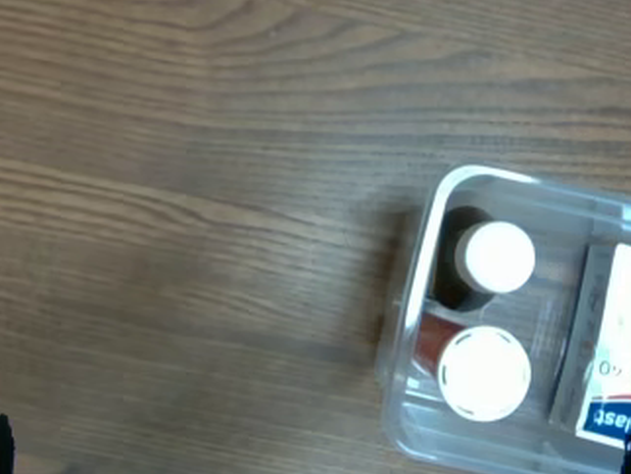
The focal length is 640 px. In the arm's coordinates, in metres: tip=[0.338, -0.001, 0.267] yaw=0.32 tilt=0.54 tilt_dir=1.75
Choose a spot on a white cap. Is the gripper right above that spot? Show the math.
White cap: pixel (483, 363)
Spot straight below the gripper: (272, 318)
Offset right in the picture: about 0.073 m
Offset up in the picture: about -0.006 m
Picture right, in the arm's axes = (cos(yaw), sin(yaw)) = (cos(0.32), sin(0.32)) = (0.949, 0.315)
Picture up, in the arm's axes = (-sin(yaw), cos(yaw)) = (-0.315, 0.949)
Move = offset right * picture right + offset up * picture up = 0.073 * (0.949, 0.315) + (-0.006) * (-0.315, 0.949) = (0.071, 0.017) m
Target = tip + move = (0.338, -0.001) + (0.071, 0.017) = (0.409, 0.016) m
Length of the move = sqrt(0.071^2 + 0.017^2) = 0.073 m
Lined up (within 0.02 m)? 0.073 >= 0.02, so no
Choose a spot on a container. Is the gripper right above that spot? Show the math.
Container: pixel (582, 214)
Spot straight below the gripper: (272, 318)
Offset right in the picture: about 0.150 m
Offset up in the picture: about 0.057 m
Picture right, in the arm's axes = (cos(yaw), sin(yaw)) = (cos(0.32), sin(0.32)) = (0.949, 0.315)
Picture up, in the arm's axes = (-sin(yaw), cos(yaw)) = (-0.315, 0.949)
Move = offset right * picture right + offset up * picture up = 0.150 * (0.949, 0.315) + 0.057 * (-0.315, 0.949) = (0.124, 0.101) m
Target = tip + move = (0.338, -0.001) + (0.124, 0.101) = (0.462, 0.100) m
Length of the move = sqrt(0.124^2 + 0.101^2) = 0.160 m
Lined up (within 0.02 m)? 0.160 >= 0.02, so no
